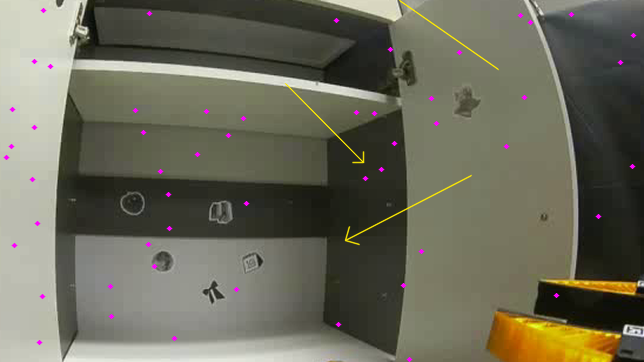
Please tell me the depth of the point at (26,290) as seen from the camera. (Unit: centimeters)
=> 22.6 centimeters
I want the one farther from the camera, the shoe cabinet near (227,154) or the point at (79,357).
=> the shoe cabinet near (227,154)
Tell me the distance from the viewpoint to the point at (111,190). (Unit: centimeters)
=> 60.8 centimeters
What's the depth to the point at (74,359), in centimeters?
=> 39.7 centimeters
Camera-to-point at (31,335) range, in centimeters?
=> 22.5 centimeters
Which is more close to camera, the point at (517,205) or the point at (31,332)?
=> the point at (31,332)
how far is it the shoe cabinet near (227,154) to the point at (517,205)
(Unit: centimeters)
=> 53.4 centimeters
